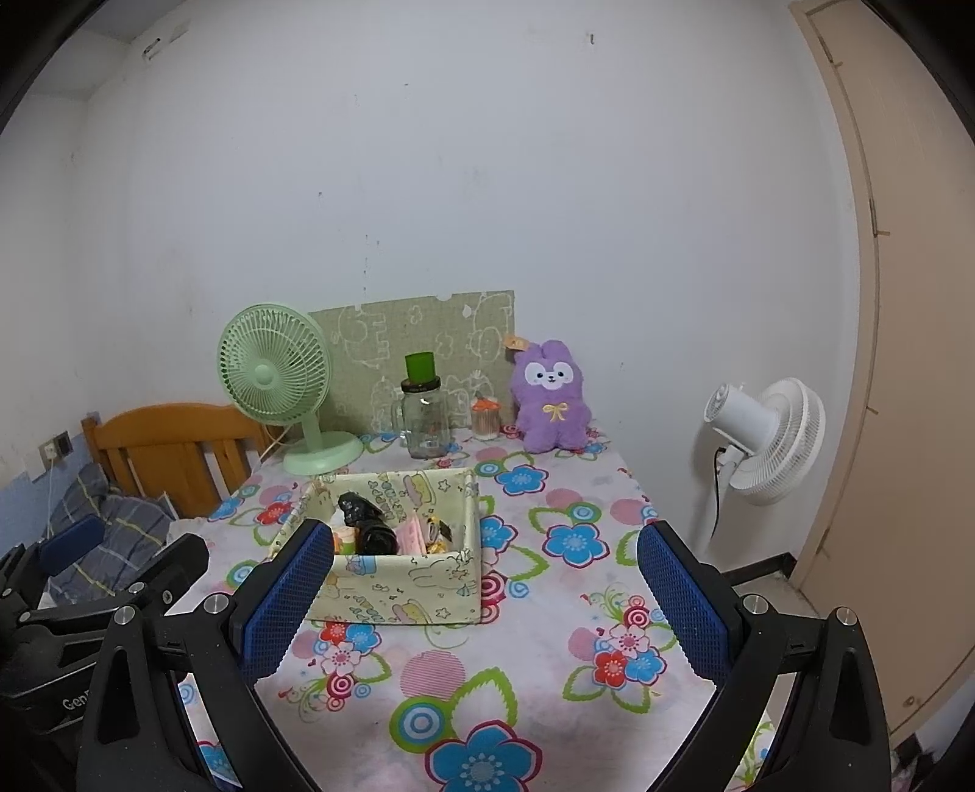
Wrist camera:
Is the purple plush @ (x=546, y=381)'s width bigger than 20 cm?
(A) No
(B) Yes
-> (A)
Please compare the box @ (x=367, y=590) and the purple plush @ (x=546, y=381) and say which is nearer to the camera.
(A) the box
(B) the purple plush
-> (A)
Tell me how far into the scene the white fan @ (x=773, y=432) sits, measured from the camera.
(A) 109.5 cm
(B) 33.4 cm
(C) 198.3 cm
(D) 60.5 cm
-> (D)
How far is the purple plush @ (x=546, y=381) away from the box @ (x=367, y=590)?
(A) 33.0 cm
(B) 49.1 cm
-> (B)
